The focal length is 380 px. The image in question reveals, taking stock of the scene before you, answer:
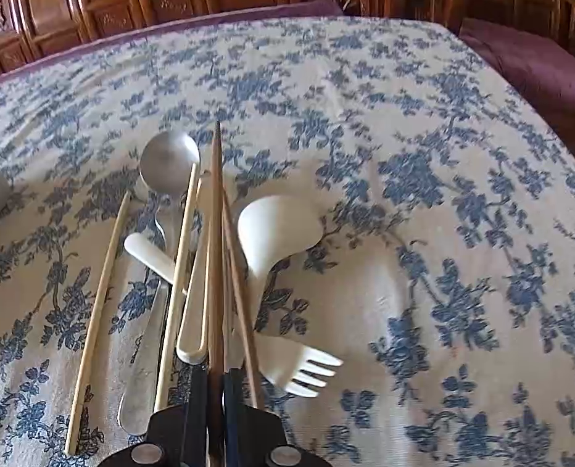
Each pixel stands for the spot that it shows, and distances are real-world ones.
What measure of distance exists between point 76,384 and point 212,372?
106 mm

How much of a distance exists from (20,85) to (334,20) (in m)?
0.581

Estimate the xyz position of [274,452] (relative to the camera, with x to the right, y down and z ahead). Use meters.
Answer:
(-0.001, 0.048, 0.074)

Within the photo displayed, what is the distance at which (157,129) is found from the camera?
1.117ft

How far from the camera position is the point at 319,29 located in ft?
1.735

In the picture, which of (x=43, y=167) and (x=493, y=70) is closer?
(x=43, y=167)

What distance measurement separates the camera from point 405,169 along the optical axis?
278mm

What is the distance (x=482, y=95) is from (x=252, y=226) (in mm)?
336

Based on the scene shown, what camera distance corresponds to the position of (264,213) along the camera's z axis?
218mm

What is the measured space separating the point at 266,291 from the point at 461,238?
131 millimetres

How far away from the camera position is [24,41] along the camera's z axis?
3.568 feet

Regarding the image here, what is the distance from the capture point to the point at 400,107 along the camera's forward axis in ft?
1.139

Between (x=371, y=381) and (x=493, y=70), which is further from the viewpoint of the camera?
(x=493, y=70)

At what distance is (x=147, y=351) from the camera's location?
182 millimetres

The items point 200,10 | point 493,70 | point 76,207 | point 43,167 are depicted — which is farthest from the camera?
point 200,10

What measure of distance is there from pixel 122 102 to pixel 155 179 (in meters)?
0.220

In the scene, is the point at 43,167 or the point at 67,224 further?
the point at 43,167

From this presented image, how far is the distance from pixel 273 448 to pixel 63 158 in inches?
14.07

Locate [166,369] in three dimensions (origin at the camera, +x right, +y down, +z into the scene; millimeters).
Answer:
(-58, 66, 169)

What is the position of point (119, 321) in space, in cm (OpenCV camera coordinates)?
(-9.4, 4.9, 19.6)

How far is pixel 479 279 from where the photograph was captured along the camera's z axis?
20.7 centimetres

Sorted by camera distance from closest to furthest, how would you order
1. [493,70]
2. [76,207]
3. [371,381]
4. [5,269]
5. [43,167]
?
[371,381]
[5,269]
[76,207]
[43,167]
[493,70]

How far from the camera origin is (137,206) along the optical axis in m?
0.264
